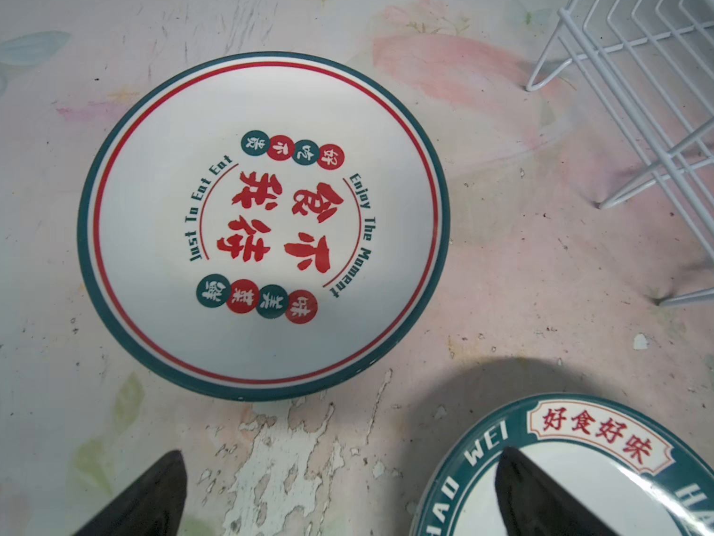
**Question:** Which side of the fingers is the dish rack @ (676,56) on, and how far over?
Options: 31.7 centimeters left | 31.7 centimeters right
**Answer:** 31.7 centimeters right

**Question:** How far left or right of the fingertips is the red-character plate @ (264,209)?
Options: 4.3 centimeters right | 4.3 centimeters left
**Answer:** 4.3 centimeters left

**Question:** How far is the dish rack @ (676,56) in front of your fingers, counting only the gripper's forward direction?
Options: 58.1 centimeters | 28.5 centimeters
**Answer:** 28.5 centimeters

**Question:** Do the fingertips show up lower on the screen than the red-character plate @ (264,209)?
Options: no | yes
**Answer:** yes

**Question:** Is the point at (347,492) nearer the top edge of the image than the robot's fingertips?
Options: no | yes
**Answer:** no

